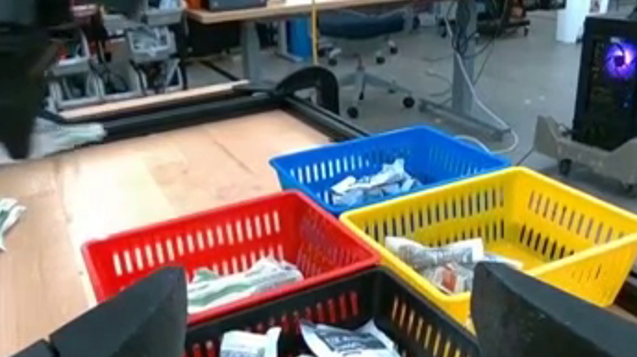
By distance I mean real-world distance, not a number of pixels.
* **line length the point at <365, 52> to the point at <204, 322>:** 398 centimetres
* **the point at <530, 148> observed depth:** 274 centimetres
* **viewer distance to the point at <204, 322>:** 29 centimetres
